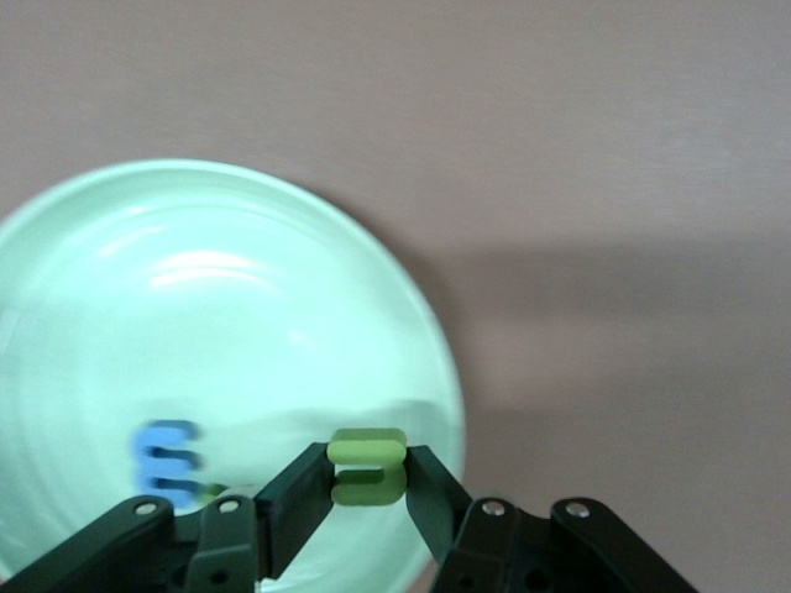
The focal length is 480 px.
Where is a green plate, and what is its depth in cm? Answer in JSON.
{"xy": [195, 293], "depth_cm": 19.4}
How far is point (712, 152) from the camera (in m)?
0.183
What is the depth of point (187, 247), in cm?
19.1
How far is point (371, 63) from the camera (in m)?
0.184
